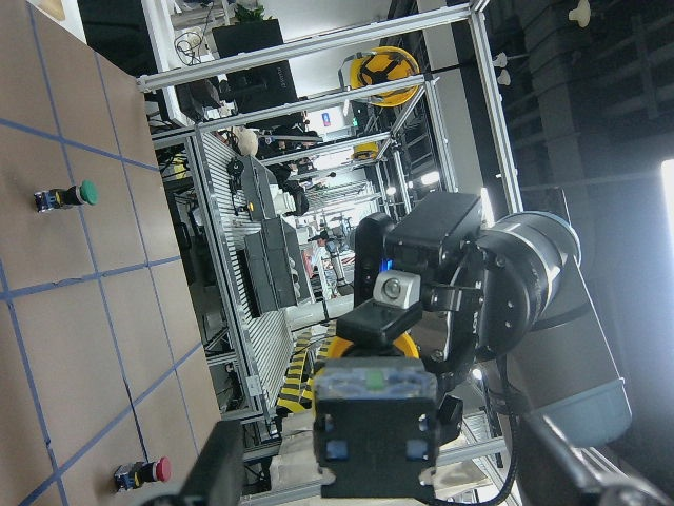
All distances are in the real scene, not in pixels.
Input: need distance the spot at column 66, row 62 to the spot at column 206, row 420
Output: 87.3 cm
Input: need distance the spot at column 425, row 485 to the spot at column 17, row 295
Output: 62.3 cm
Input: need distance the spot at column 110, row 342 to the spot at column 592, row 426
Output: 76.0 cm
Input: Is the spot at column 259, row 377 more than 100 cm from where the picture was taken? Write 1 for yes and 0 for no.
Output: 1
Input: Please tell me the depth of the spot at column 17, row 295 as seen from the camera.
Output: 63.8 cm
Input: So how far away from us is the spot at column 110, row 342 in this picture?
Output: 85.2 cm
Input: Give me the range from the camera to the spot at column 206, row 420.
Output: 125.4 cm
